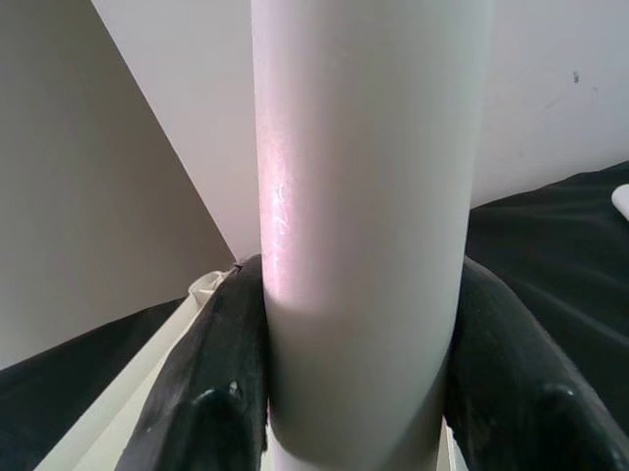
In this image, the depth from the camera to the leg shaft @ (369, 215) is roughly 5.9 cm.
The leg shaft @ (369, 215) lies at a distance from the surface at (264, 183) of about 1.9 cm.
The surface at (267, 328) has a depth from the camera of 7.2 cm.
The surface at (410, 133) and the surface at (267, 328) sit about 4.1 cm from each other.
